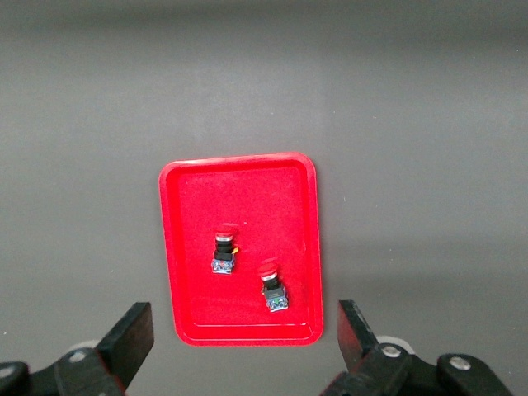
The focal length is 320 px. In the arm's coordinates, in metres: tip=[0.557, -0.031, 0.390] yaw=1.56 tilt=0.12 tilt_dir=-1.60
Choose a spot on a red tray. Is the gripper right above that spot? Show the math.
Red tray: at (265, 194)
Where the gripper would land: (287, 217)
Gap right in the image ~ -0.038 m
Gap up in the image ~ 0.042 m
Image right, in the arm's axes = (cos(yaw), sin(yaw)) = (cos(1.56), sin(1.56)) = (0.011, 1.000)
Image up, in the arm's axes = (-sin(yaw), cos(yaw)) = (-1.000, 0.011)
Move = gap right * image right + gap up * image up = -0.038 * (0.011, 1.000) + 0.042 * (-1.000, 0.011) = (-0.042, -0.038) m
Target = tip + move = (0.557, -0.031) + (-0.042, -0.038) = (0.515, -0.069) m
Length of the move = sqrt((-0.042)**2 + (-0.038)**2) = 0.057 m
Lined up (within 0.02 m)? 0.057 >= 0.02, so no
